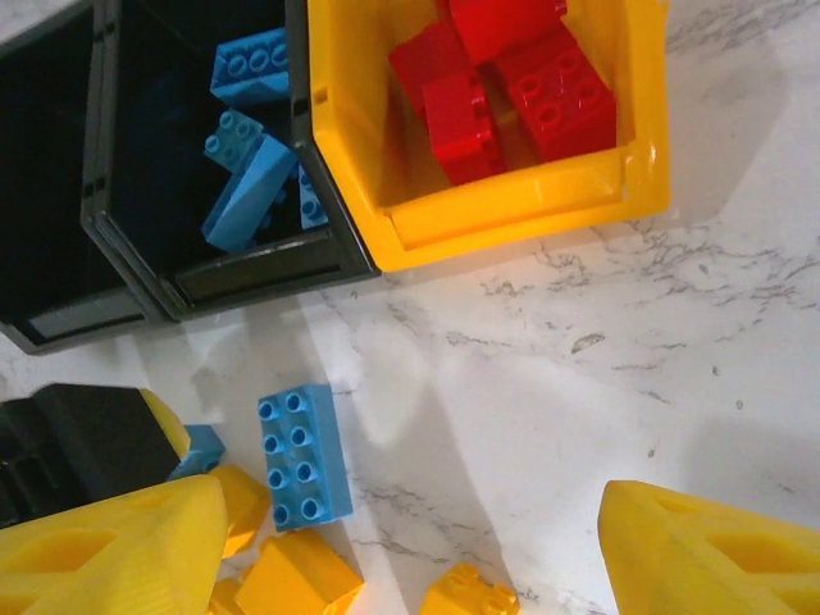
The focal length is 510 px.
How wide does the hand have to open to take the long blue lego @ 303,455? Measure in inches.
It's about 1.4 in across.
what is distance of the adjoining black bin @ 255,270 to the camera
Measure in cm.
Roughly 24.2 cm from the viewpoint.
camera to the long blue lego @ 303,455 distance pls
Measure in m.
It's 0.235 m away.
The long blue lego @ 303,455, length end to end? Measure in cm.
It's 6.2 cm long.
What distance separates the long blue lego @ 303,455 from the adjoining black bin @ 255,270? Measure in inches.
Approximately 3.6 in.
